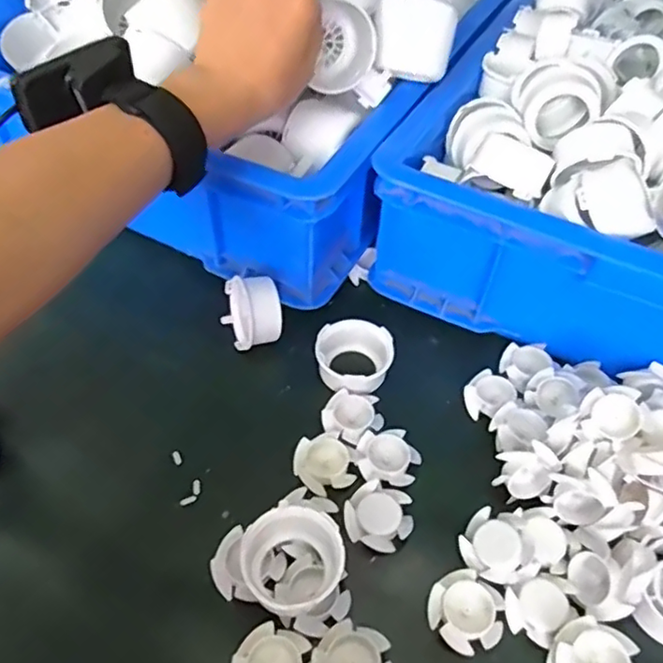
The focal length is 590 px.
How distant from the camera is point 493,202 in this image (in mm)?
389

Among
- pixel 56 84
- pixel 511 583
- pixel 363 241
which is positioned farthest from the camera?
pixel 363 241

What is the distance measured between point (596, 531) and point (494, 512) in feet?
0.185

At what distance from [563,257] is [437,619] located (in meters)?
0.228

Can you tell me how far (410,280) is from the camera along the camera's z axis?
0.456m

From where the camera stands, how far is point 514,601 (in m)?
0.327

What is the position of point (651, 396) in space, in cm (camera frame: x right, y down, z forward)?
(20.8, 4.2, 38.4)

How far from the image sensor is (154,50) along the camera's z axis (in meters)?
0.420

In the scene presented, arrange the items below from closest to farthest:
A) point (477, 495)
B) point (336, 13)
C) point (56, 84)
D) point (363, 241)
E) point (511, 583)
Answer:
point (56, 84)
point (511, 583)
point (477, 495)
point (336, 13)
point (363, 241)

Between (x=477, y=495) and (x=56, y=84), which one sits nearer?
(x=56, y=84)

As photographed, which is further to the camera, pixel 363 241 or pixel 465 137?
pixel 363 241

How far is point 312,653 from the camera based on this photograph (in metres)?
0.308

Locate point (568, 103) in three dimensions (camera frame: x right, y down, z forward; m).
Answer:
(0.168, -0.161, 0.418)

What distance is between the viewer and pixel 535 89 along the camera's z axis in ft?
1.359

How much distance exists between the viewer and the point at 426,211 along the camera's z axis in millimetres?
399

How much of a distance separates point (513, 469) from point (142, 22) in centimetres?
38.7

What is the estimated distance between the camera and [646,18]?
2.158ft

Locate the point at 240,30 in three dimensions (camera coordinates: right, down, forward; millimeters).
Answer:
(-54, -177, 349)

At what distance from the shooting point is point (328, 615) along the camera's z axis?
1.062ft

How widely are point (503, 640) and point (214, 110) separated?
334 mm

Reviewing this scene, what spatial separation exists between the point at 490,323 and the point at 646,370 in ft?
0.358

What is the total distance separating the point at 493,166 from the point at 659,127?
0.112 m

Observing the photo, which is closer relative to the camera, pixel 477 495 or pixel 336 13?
pixel 477 495
